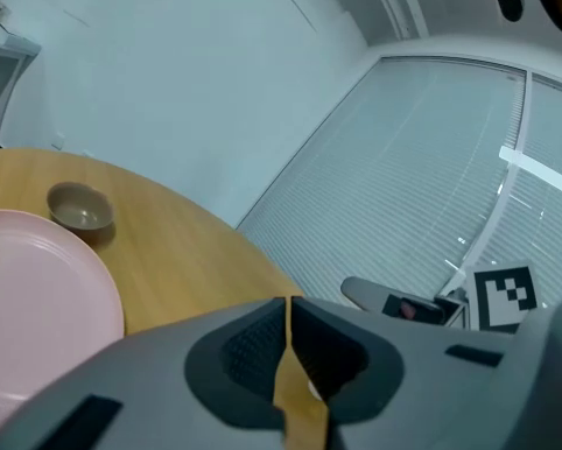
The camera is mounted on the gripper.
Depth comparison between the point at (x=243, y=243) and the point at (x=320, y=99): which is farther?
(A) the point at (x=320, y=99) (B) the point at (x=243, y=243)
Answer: A
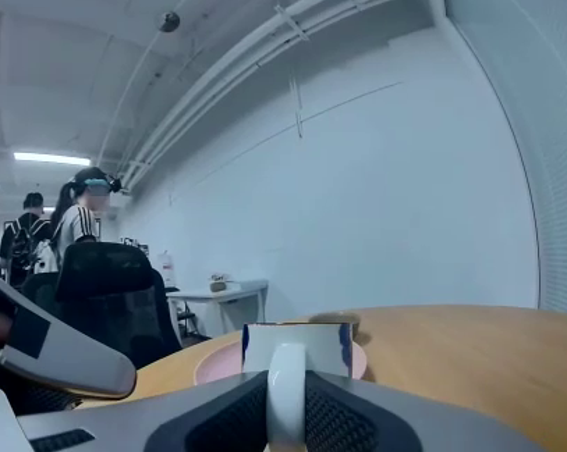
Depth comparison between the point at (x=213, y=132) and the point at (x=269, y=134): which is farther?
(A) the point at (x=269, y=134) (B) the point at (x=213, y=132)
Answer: B
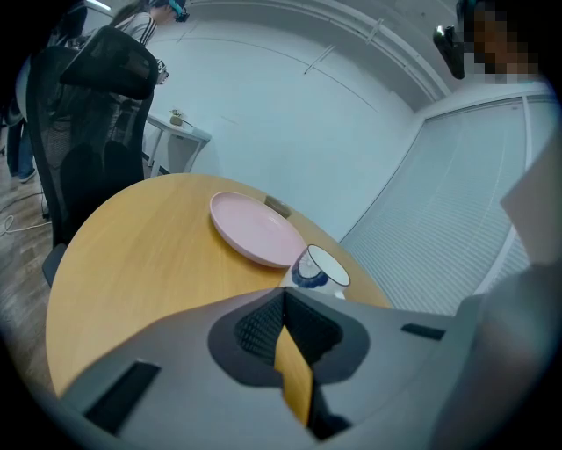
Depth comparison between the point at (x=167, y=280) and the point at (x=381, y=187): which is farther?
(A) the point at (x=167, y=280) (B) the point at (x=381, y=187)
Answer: B
